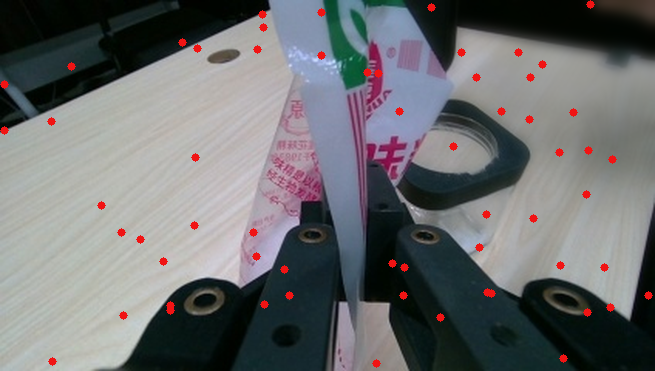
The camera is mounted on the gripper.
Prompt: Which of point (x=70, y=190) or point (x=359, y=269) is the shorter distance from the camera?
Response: Point (x=359, y=269)

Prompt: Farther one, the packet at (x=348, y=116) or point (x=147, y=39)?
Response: Point (x=147, y=39)

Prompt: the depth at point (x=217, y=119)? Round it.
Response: 15 inches

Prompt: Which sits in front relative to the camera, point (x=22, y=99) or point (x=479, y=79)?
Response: Point (x=479, y=79)

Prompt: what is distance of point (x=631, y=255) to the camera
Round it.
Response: 9 inches

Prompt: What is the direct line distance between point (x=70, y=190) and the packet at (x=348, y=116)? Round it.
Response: 14 inches

